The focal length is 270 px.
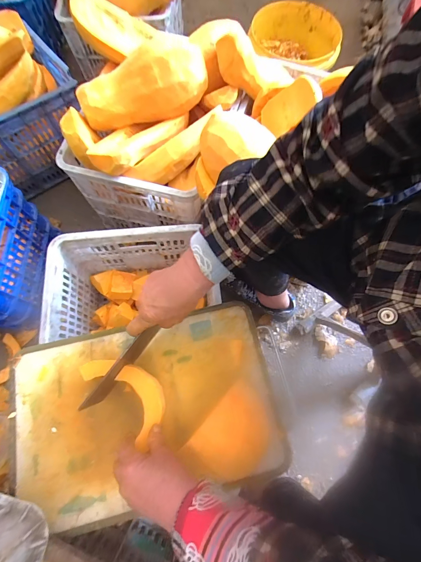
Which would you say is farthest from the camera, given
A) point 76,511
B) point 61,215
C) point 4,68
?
point 61,215

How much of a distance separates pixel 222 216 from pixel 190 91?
0.459m

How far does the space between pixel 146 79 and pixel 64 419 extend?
69.7 centimetres

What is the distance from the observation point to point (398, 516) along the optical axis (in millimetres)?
286

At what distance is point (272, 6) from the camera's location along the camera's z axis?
0.900 m

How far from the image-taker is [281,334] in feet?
2.616

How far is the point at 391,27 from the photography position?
1232 mm

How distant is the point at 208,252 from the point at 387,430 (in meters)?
0.316

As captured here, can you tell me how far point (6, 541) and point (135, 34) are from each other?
1027 millimetres

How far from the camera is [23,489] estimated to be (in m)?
0.429

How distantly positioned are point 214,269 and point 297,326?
53.0cm

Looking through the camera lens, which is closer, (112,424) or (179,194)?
(112,424)

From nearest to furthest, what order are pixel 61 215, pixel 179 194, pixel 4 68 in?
pixel 179 194 → pixel 4 68 → pixel 61 215

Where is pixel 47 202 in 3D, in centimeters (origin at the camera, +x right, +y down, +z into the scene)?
(-59.0, -28.3, 98.0)

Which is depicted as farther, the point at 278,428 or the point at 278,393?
the point at 278,393

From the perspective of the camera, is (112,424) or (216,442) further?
(112,424)

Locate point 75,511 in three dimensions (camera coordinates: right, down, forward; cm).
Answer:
(-21.0, 35.6, 42.0)

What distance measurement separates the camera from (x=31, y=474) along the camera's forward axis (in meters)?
0.436

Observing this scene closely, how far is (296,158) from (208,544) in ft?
1.325

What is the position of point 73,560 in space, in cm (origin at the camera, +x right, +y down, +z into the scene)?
(-18.2, 37.1, 36.0)

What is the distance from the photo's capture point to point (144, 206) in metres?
0.723

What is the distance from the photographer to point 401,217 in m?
0.275

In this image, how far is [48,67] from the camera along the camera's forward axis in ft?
2.922
